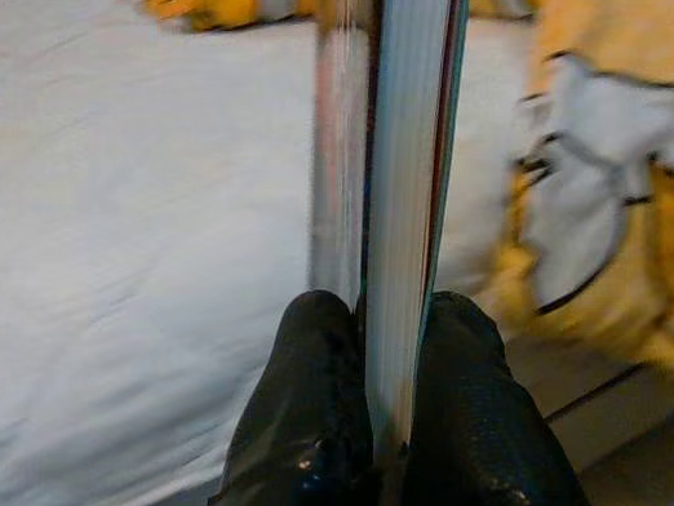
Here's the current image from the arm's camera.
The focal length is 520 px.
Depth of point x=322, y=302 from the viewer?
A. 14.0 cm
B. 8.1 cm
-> B
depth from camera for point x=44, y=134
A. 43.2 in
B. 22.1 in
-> B
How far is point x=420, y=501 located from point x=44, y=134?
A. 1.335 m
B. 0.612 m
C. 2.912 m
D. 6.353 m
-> B
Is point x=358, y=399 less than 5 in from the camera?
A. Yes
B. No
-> A
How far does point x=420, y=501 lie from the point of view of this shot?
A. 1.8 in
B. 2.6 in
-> B
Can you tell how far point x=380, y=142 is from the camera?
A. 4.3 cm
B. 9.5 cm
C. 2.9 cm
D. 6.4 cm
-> D
